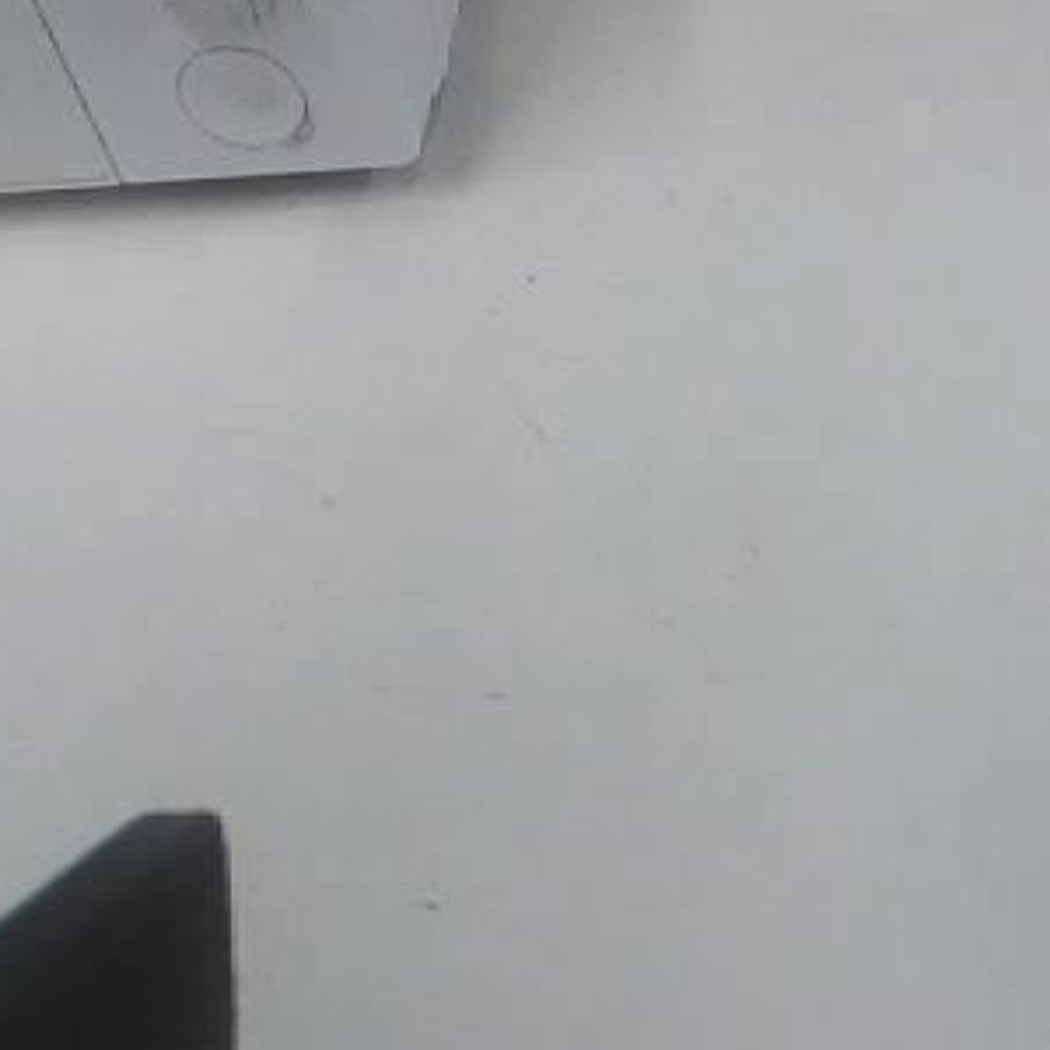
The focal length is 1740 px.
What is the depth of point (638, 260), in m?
0.516
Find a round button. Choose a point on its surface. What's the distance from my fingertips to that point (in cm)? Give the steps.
Where the fingertips would meet: at (738, 933), depth ≈ 12.0 cm
Round button: at (239, 92), depth ≈ 50.3 cm
Forward = object depth - fingertip depth = 50.3 - 12.0 = 38.3 cm
Right of the fingertips ≈ -14.2 cm
Down from the fingertips ≈ -14.2 cm
Total distance = √(forward² + right² + down²) = √(38.3² + (-14.2)² + (-14.2)²) = 43.2 cm
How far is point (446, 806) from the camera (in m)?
0.409
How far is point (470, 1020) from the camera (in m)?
0.376
